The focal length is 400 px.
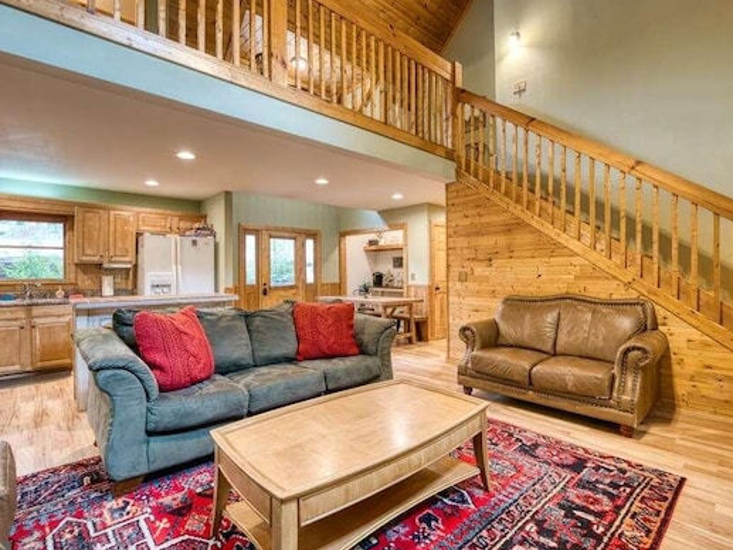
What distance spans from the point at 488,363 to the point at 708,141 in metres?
3.29

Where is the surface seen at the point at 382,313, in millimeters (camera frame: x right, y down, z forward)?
(249, 598, 6159)

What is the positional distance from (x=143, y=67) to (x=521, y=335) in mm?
3576

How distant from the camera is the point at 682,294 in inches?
130

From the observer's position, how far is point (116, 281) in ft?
19.3

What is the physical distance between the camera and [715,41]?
392 centimetres

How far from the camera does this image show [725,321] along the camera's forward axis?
10.4 feet

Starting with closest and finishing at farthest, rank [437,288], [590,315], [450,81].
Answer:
[590,315], [450,81], [437,288]

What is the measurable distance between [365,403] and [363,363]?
3.47 ft

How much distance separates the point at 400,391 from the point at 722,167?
410cm

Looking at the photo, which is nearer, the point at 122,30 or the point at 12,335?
the point at 122,30

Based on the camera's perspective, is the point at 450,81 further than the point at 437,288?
No

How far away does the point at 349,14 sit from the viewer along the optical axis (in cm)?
356

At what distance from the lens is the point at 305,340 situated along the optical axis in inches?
133

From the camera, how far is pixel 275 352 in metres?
3.25

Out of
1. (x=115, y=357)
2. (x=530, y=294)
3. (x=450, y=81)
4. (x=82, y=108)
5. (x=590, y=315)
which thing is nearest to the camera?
(x=115, y=357)

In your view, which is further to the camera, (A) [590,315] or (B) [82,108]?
(A) [590,315]

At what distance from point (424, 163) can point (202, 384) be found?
10.3ft

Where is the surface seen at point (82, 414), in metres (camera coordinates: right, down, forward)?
(-2.36, 1.16, 3.40)

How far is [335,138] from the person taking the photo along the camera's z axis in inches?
137

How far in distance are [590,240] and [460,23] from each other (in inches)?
201

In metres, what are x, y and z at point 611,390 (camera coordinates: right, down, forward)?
(1.74, 0.81, 2.80)

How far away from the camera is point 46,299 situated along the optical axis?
190 inches
